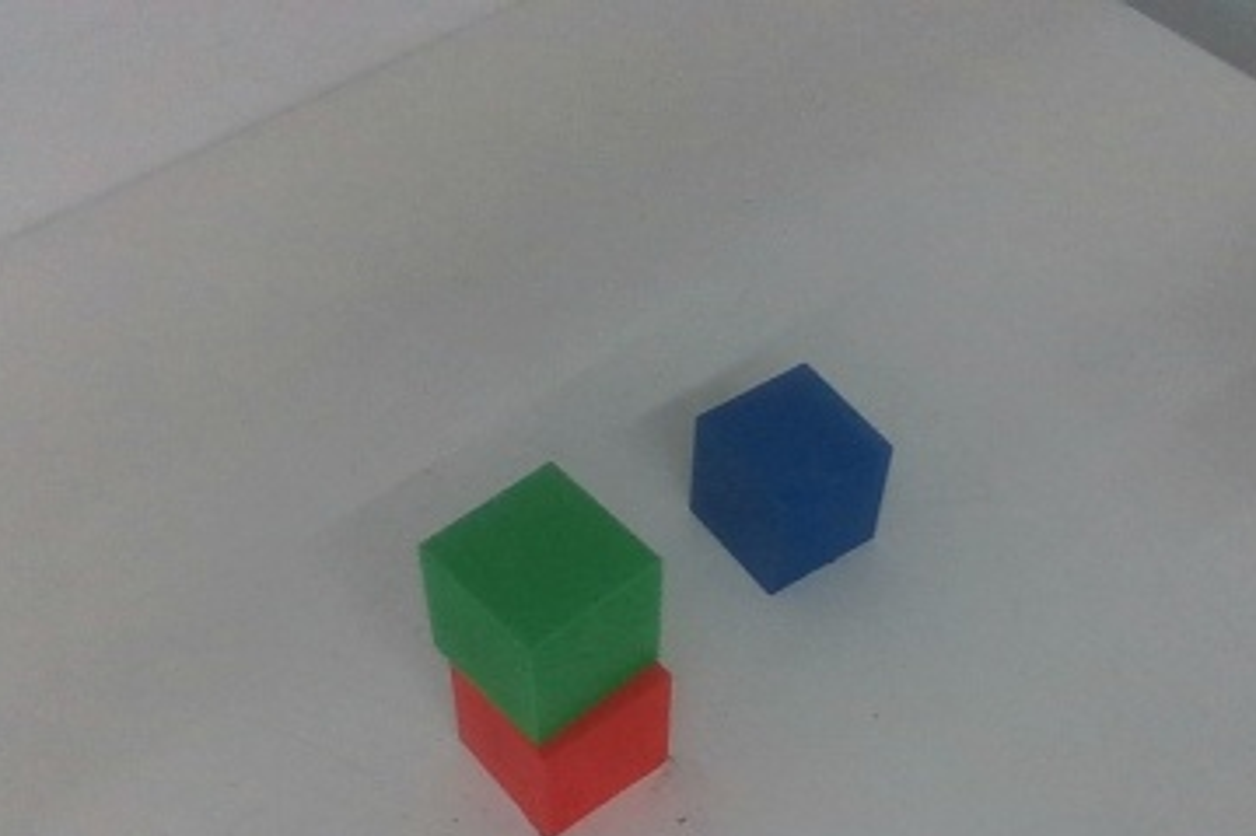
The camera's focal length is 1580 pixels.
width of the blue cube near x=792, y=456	2.7in.
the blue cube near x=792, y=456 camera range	21.1in.
